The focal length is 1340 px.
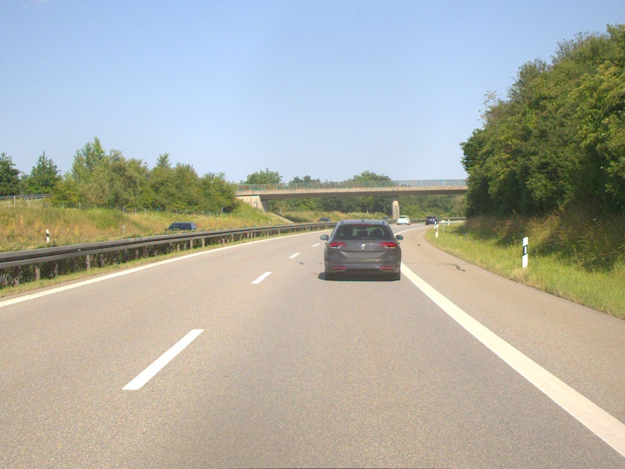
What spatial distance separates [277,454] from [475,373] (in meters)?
4.83

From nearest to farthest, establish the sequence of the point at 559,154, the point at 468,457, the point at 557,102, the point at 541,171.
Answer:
the point at 468,457 → the point at 559,154 → the point at 541,171 → the point at 557,102

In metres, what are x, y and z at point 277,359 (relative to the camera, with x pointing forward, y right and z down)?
(14.02, -0.37, 1.30)

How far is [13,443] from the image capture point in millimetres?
8856

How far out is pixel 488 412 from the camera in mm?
10426

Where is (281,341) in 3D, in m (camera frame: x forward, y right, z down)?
(15.87, -0.37, 1.26)

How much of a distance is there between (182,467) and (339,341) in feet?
26.2

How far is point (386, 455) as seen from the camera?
8.38 metres

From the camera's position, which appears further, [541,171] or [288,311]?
[541,171]

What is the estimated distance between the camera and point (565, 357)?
14440 mm

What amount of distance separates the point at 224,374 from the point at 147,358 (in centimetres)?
158

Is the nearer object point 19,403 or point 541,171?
point 19,403

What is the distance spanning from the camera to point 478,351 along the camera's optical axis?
15003 mm

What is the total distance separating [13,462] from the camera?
8216mm

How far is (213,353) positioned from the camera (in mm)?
14487

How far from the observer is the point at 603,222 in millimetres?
47204

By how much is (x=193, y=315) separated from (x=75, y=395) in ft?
27.0

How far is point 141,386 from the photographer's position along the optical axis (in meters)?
11.7

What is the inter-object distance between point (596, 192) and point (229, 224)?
21.0 metres

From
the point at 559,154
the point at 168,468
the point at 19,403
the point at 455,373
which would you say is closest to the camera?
the point at 168,468

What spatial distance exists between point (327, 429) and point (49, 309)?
38.5ft

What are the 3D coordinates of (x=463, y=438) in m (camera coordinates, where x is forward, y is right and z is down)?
(9.18, 1.03, 1.39)

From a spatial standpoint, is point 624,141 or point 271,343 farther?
point 624,141
